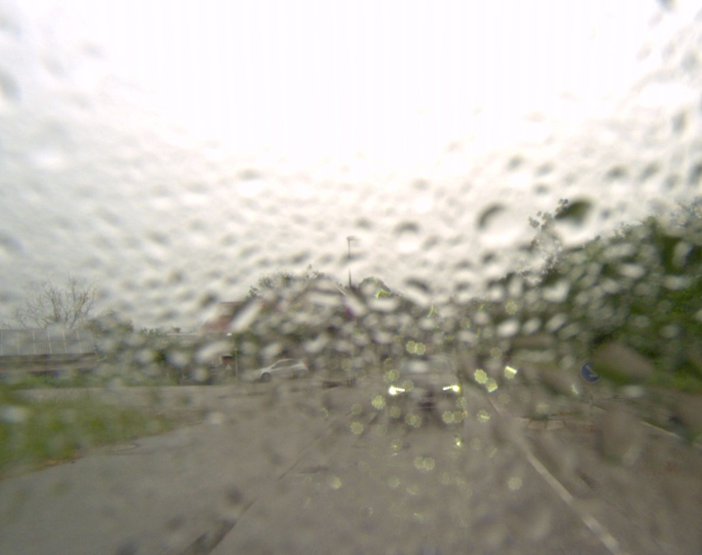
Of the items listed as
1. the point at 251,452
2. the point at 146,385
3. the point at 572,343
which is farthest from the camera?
the point at 572,343

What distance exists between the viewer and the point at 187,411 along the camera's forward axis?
636 inches

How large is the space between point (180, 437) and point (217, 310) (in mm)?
41279

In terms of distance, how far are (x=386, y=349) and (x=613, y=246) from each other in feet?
88.6

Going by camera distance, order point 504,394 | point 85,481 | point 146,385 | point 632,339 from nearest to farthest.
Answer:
point 85,481, point 504,394, point 632,339, point 146,385

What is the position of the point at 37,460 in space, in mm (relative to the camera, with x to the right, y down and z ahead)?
(-4299, 2598, 7572)

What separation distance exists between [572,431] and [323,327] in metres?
34.1

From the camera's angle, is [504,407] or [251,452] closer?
[251,452]

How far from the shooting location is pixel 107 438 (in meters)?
9.77

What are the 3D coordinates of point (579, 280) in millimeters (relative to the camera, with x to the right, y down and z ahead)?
(13434, 142, 28207)

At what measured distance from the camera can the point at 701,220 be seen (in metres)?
23.4

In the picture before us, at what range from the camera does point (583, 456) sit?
691 cm

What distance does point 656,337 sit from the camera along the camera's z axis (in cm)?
1789

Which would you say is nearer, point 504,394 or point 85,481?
point 85,481

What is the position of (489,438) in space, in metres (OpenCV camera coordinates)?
(2.61, 2.97, 8.86)

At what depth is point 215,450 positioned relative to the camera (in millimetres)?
8970

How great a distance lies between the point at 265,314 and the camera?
4137cm

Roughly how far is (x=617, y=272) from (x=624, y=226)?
3.36m

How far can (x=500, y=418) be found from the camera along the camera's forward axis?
37.3 ft

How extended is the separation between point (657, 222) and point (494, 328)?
113ft

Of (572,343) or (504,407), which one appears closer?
(504,407)

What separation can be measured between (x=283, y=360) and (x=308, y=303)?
9.95 m

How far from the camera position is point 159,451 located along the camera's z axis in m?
8.85
